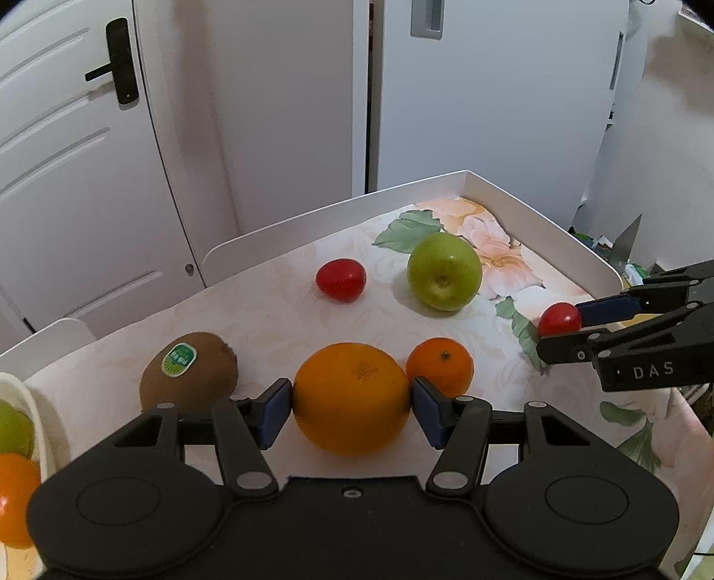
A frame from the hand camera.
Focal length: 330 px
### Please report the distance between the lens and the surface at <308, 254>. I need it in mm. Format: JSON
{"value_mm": 248}

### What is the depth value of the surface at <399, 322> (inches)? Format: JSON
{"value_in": 8.3}

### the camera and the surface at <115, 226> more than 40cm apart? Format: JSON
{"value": true}

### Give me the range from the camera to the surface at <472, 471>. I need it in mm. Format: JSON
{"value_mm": 62}

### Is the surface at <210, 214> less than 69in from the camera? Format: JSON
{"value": true}

